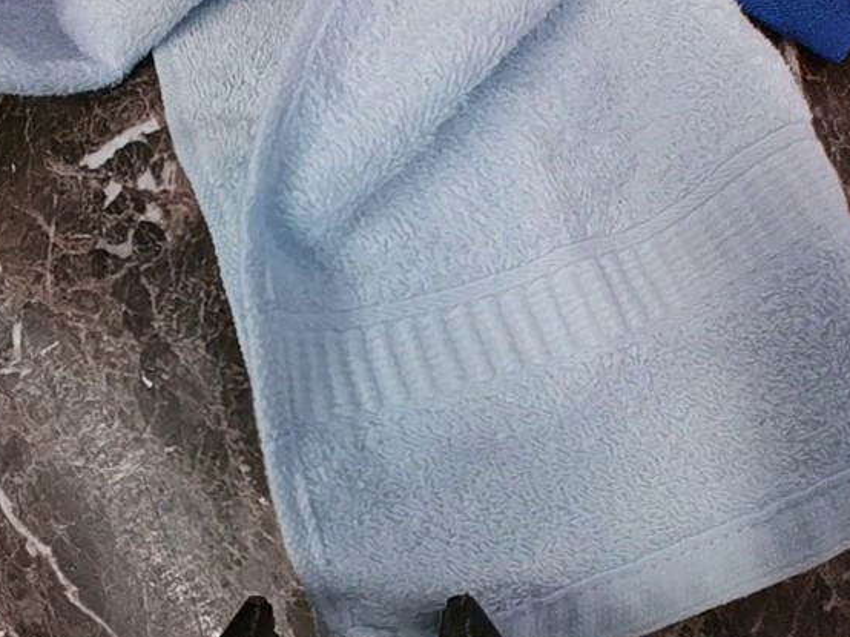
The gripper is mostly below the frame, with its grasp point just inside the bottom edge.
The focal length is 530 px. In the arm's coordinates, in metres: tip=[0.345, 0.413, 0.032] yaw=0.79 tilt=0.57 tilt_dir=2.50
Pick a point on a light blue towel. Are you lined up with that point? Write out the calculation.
Light blue towel: pixel (536, 234)
Spot straight below the gripper: (361, 611)
Gap right in the picture ≈ 0.037 m
Gap up in the picture ≈ 0.078 m
Picture right, in the arm's axes = (cos(yaw), sin(yaw)) = (cos(0.79), sin(0.79)) = (0.704, 0.710)
Picture up, in the arm's axes = (-sin(yaw), cos(yaw)) = (-0.710, 0.704)
Move = gap right × picture right + gap up × picture up = 0.037 × (0.704, 0.710) + 0.078 × (-0.710, 0.704) = (-0.029, 0.081) m
Target = tip + move = (0.345, 0.413) + (-0.029, 0.081) = (0.316, 0.494) m
Length of the move = √((-0.029)² + 0.081²) = 0.086 m
Lined up (within 0.02 m)? 0.086 ≥ 0.02, so no
